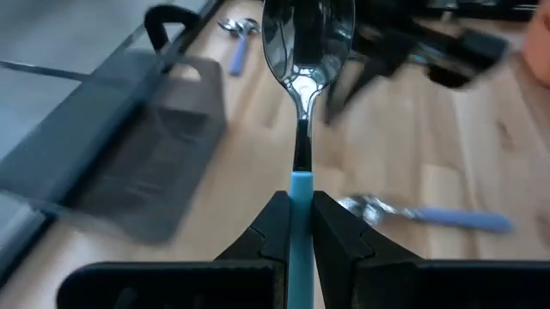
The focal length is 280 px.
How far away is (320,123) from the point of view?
1.155ft

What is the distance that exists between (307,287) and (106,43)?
255.1cm

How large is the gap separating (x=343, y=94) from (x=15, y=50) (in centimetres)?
283.5

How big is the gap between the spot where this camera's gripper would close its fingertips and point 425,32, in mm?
172

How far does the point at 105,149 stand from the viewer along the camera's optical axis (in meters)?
0.324

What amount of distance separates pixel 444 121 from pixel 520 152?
0.276ft

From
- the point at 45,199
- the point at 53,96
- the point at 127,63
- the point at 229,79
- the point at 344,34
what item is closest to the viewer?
the point at 344,34

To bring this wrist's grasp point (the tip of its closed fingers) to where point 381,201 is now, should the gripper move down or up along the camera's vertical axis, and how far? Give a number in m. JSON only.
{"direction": "down", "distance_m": 0.025}

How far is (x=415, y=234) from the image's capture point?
0.262m

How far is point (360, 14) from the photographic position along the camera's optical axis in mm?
202

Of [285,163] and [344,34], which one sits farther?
[285,163]

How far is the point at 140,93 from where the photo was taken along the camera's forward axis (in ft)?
1.180

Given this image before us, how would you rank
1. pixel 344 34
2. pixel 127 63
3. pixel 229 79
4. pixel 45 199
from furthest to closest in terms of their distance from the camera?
pixel 229 79 > pixel 127 63 > pixel 45 199 > pixel 344 34

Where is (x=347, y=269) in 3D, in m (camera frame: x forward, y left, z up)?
(0.067, -0.017, -0.027)

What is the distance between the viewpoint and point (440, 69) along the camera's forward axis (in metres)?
0.222

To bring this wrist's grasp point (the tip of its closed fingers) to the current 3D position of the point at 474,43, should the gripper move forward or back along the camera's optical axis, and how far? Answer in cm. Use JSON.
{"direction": "forward", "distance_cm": 7.8}

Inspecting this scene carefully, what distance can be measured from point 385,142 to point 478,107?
0.142 m

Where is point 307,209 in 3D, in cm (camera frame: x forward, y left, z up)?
(9.9, -1.1, -1.9)

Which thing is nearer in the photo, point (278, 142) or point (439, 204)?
point (439, 204)

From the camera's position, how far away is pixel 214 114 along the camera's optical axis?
292 mm

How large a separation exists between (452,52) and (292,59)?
154 millimetres

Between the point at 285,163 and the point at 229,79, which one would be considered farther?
the point at 229,79

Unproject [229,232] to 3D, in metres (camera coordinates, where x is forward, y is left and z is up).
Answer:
(0.271, 0.047, -0.073)

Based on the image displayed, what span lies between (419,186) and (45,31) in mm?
2973

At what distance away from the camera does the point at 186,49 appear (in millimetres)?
461

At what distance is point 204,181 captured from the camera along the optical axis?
1.005 feet

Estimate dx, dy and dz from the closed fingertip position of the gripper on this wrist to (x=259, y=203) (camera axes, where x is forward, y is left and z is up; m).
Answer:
(0.179, 0.029, -0.029)
